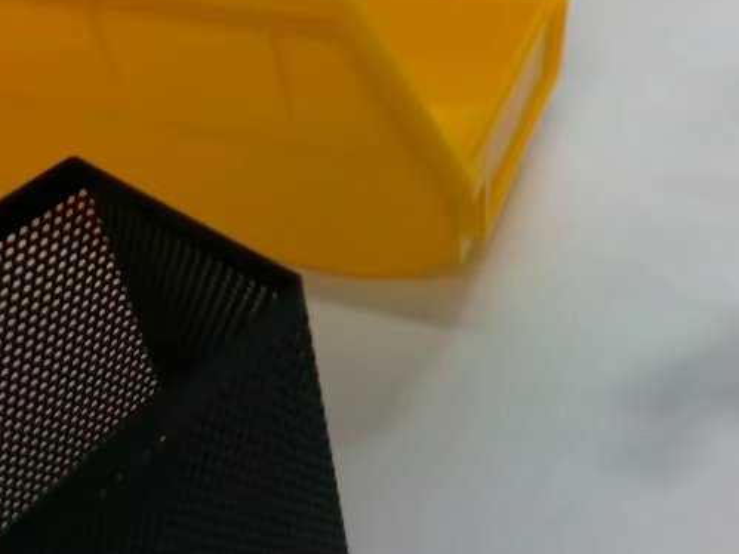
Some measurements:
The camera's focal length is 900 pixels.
Input: Of the spot at (8,3) and the spot at (15,141), which one is farther from the camera?
1: the spot at (8,3)
2: the spot at (15,141)
Output: 2: the spot at (15,141)
Input: Depth of the spot at (295,286) from the viewer?
1: 0.348 metres
2: 0.079 metres
3: 0.166 metres
4: 0.037 metres
Output: 3: 0.166 metres
Input: How far is the spot at (248,282) from where the picture was taken?
1: 0.179 metres
2: 0.361 metres
Output: 1: 0.179 metres
Input: What distance separates the spot at (8,3) from the spot at (295,286)?
1: 0.323 metres
2: 1.075 metres
3: 0.589 metres
4: 0.177 metres
Output: 4: 0.177 metres
Input: The spot at (578,142) is how far from the camera?
1: 1.935 metres
2: 0.379 metres
3: 0.653 metres
4: 1.124 metres
Output: 2: 0.379 metres
Input: Please estimate how far the spot at (578,142) lies from the spot at (15,141).
1: 0.222 metres
2: 0.405 metres
Output: 1: 0.222 metres
Input: Given the spot at (73,363) and the spot at (673,113), return the one closer to the camera.
1: the spot at (73,363)
2: the spot at (673,113)
Output: 1: the spot at (73,363)
